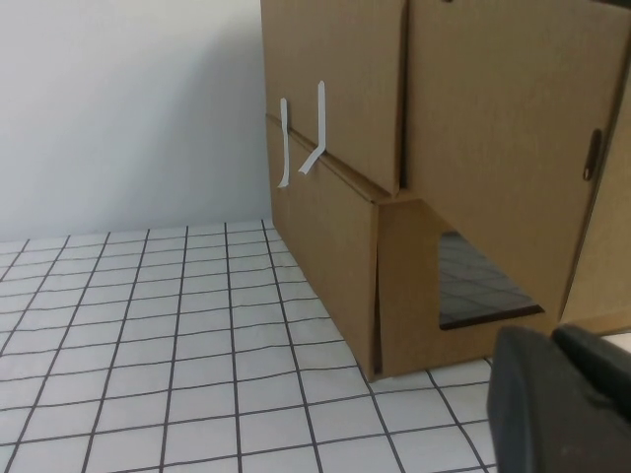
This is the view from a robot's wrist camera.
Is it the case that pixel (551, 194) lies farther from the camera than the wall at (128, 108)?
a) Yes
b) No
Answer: b
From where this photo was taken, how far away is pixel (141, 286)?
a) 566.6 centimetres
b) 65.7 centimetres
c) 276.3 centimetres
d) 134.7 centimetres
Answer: b
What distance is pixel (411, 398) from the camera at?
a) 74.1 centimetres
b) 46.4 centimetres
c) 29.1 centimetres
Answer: b
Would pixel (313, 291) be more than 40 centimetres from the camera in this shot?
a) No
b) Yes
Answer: b
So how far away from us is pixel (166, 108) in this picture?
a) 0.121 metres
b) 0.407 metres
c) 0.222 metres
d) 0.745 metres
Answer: d
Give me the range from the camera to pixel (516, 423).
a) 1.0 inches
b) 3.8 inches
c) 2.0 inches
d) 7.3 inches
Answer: b
